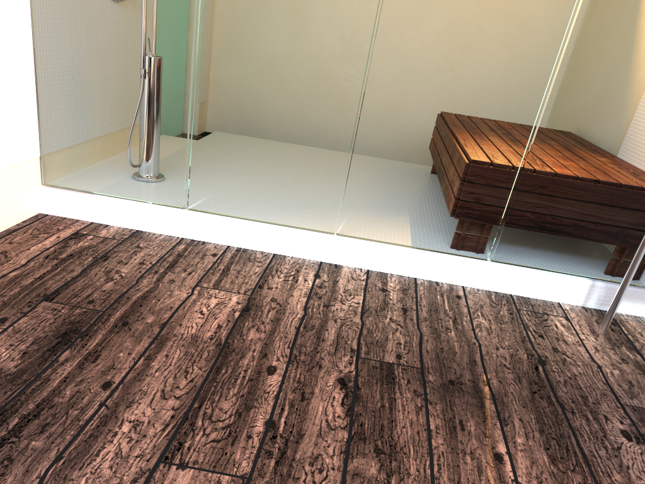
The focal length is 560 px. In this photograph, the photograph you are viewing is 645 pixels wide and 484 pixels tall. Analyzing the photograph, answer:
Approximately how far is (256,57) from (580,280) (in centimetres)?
165

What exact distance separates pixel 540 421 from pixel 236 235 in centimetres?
146

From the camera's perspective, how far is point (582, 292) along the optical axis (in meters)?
2.42

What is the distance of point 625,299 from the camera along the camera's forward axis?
241 centimetres

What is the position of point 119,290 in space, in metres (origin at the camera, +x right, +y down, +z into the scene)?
(-0.73, 0.09, 1.99)

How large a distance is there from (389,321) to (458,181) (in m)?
0.67

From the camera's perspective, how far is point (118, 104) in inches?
92.0

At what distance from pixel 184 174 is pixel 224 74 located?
467 mm

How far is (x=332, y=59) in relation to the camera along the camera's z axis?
2.17 m

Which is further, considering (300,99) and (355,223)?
(355,223)

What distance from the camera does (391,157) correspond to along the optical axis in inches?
90.3

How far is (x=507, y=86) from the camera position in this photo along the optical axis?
2131 millimetres

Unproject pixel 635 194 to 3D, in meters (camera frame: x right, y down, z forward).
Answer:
(1.26, -0.28, 2.24)

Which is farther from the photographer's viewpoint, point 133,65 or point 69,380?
point 133,65

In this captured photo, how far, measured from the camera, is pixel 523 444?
1.54 m

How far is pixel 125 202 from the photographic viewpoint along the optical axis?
250 cm

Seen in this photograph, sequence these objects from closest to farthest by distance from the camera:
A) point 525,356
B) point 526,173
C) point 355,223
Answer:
point 525,356
point 526,173
point 355,223

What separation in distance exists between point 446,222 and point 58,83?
1.73 m

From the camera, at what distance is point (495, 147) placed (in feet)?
7.30

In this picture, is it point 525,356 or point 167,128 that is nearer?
point 525,356

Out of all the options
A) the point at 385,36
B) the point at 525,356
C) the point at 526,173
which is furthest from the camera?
the point at 526,173

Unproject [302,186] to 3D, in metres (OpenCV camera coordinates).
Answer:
(-0.09, -0.33, 2.39)

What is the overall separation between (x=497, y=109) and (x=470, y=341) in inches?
35.5
